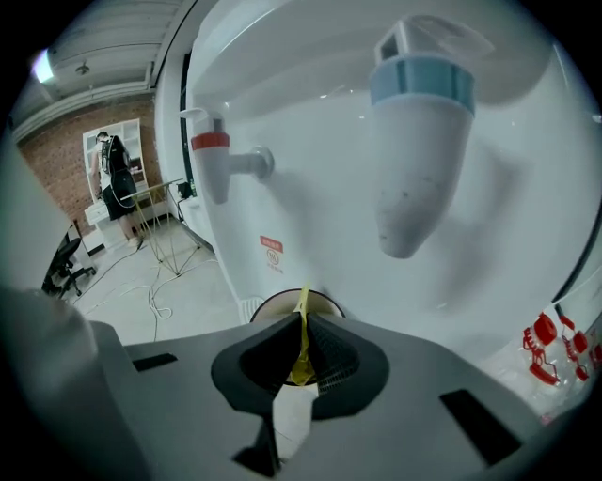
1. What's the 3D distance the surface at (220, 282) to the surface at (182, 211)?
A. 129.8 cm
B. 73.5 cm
A
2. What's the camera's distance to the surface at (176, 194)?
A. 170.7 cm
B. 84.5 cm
A
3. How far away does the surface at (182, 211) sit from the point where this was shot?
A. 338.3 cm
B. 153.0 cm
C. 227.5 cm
B
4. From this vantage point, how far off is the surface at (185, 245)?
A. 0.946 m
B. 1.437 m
B
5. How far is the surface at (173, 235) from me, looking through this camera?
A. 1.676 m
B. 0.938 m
A
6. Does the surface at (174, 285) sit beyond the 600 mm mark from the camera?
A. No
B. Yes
B
